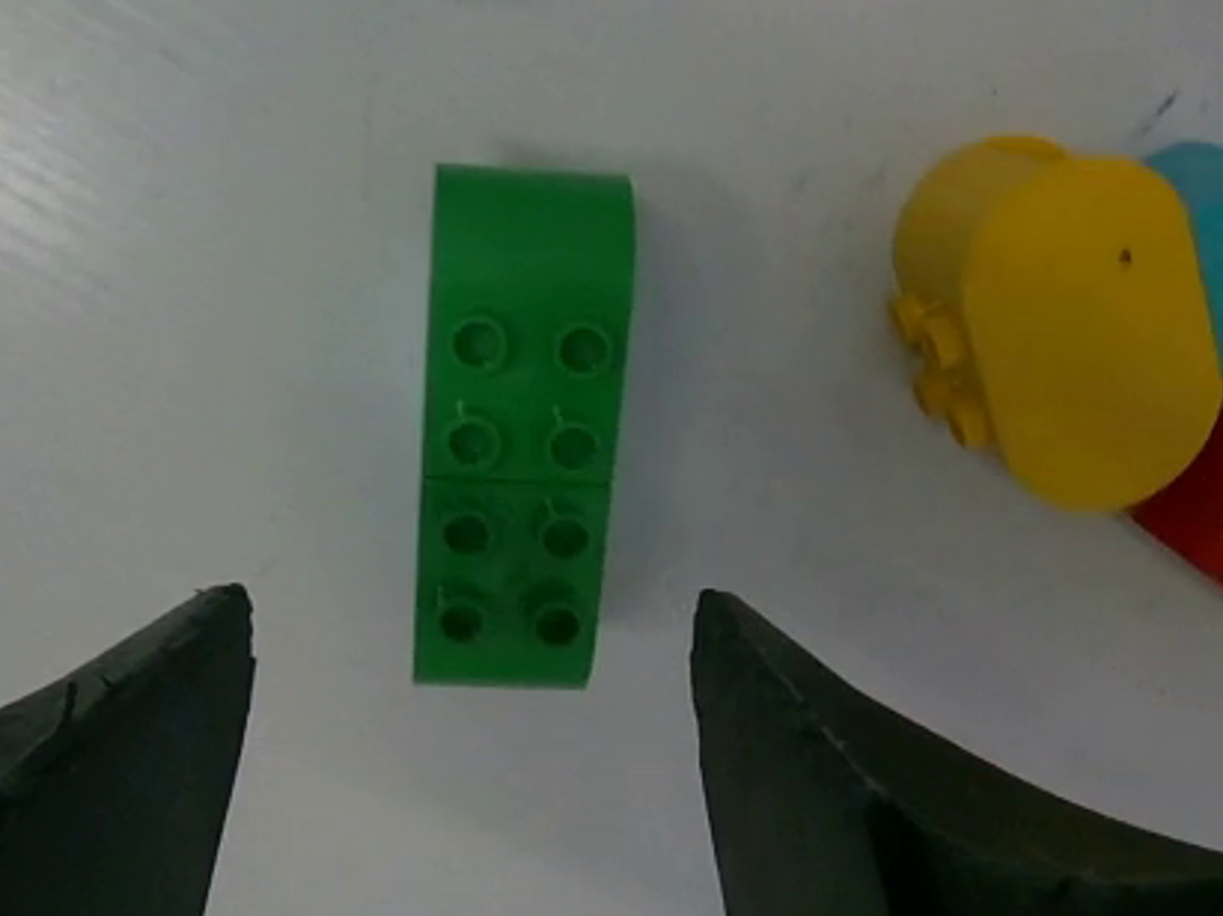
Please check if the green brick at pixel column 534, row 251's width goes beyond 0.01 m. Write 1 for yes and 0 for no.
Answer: 1
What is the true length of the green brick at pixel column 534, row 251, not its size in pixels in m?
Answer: around 0.086 m
